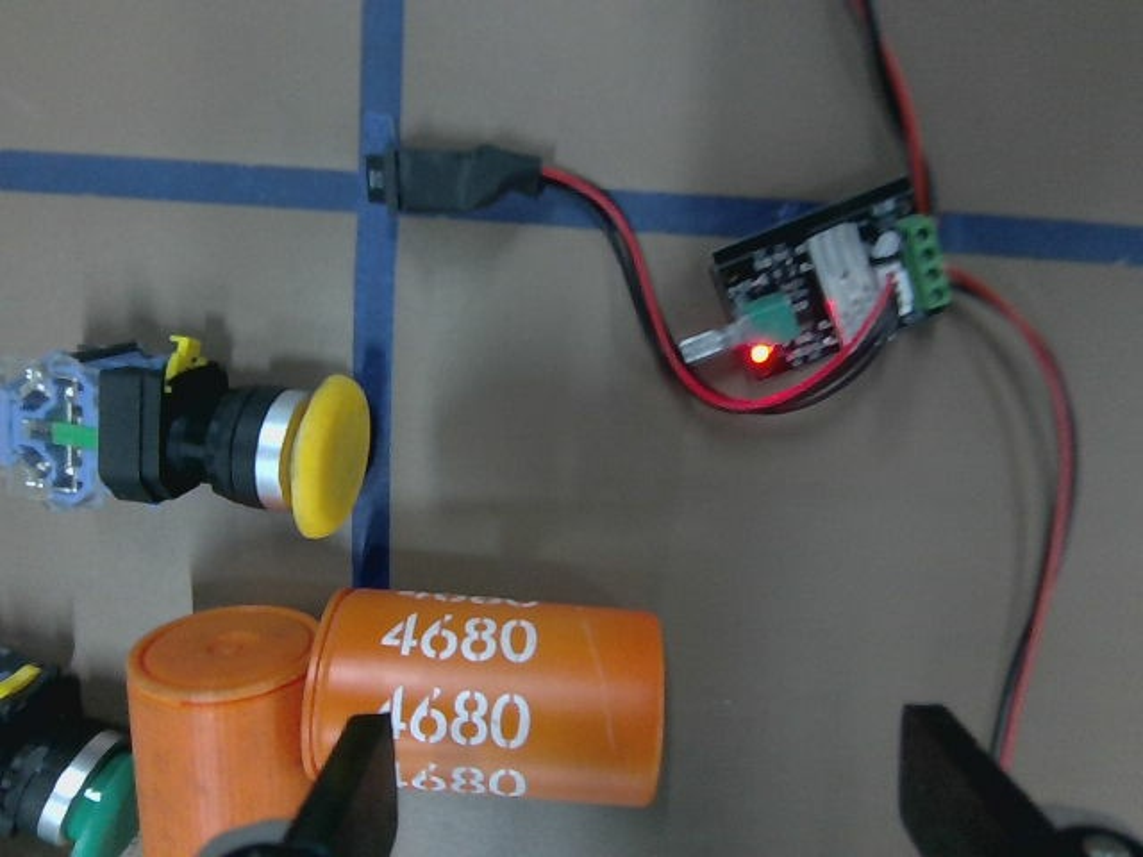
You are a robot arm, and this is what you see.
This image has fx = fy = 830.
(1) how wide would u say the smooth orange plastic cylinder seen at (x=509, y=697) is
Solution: 4.5 cm
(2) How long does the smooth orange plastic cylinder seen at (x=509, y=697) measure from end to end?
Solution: About 8.2 cm.
